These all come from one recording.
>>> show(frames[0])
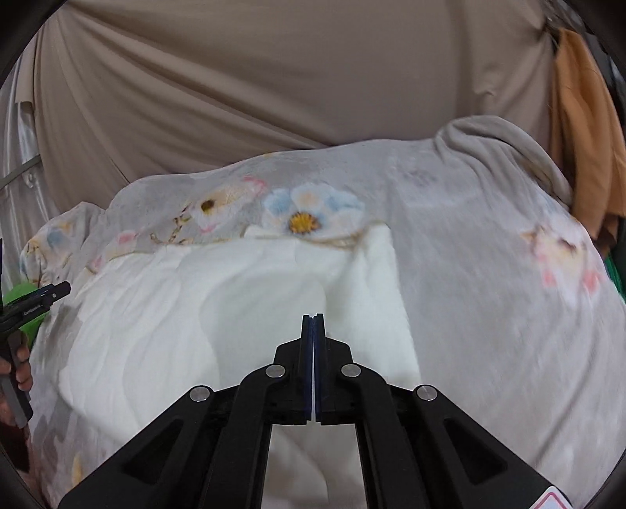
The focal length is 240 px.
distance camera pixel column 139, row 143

0.491m

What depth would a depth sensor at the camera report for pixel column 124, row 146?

0.488m

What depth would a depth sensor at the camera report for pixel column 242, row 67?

0.372m

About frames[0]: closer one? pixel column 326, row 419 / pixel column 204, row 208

pixel column 326, row 419

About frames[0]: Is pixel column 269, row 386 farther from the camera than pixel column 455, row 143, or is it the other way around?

pixel column 455, row 143

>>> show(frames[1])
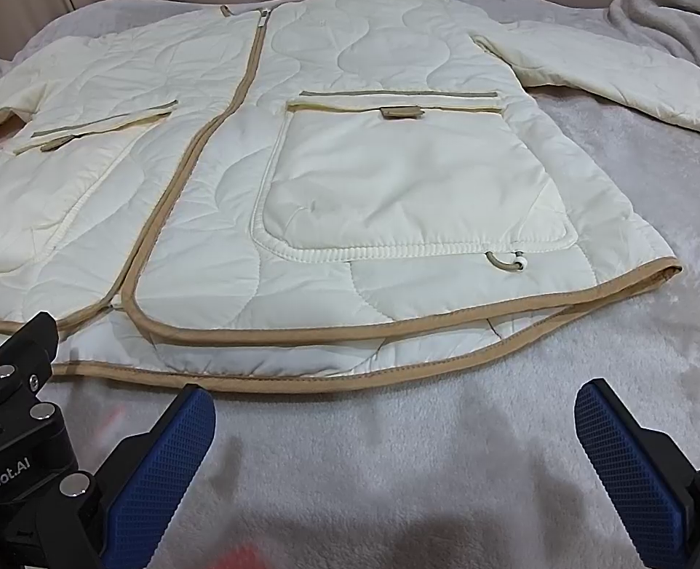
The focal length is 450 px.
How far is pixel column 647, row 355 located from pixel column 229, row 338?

0.168m

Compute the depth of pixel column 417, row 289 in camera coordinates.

0.158m

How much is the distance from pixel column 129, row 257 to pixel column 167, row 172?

0.071m

